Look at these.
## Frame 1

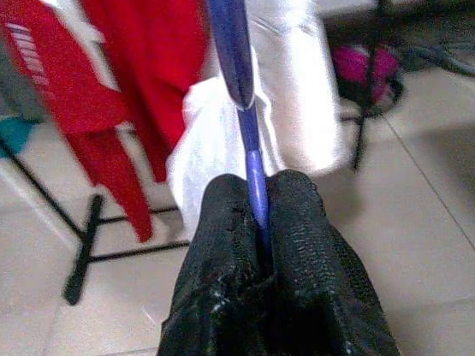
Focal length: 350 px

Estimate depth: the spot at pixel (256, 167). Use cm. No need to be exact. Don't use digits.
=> eight centimetres
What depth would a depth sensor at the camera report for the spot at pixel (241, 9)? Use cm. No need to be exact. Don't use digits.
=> seven centimetres
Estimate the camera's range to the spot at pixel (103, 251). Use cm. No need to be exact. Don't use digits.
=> ninety-eight centimetres
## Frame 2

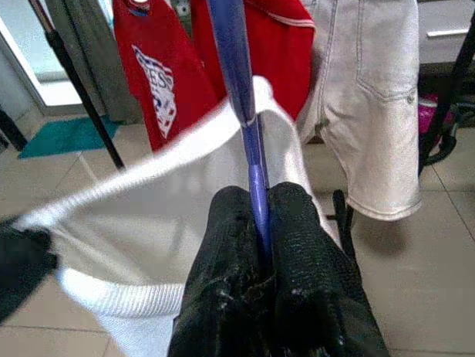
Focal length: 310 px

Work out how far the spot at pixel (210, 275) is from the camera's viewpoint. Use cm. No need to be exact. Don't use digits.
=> six centimetres
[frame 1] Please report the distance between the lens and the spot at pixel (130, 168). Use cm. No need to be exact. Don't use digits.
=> seventy-three centimetres
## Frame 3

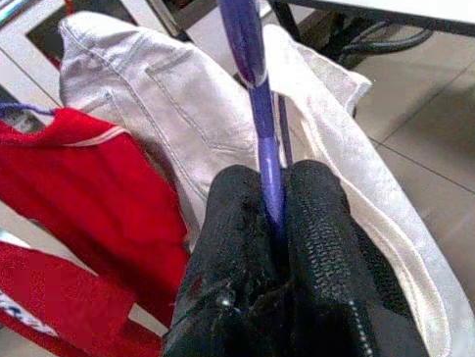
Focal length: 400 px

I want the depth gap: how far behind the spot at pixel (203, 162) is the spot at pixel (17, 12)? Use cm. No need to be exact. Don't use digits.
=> thirty-six centimetres
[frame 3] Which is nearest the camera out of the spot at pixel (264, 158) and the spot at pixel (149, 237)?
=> the spot at pixel (264, 158)
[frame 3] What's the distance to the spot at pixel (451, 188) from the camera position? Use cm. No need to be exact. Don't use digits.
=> ninety-seven centimetres
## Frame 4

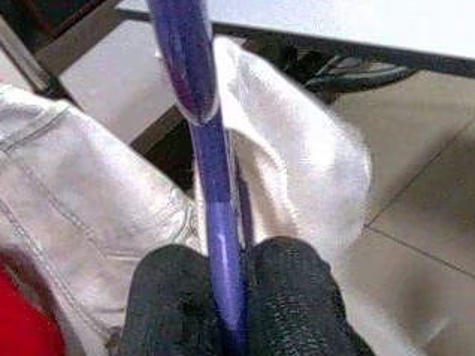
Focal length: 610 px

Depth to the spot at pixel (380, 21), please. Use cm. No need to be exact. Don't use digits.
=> forty-seven centimetres
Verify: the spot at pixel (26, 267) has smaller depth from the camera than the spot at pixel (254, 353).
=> no
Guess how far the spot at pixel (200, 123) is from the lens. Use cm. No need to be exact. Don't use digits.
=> seven centimetres
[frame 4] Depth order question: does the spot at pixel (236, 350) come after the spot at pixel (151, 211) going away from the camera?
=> no
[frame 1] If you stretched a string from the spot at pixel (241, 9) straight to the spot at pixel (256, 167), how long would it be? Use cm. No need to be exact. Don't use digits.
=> four centimetres
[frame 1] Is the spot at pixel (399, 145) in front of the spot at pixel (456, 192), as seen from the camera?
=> no
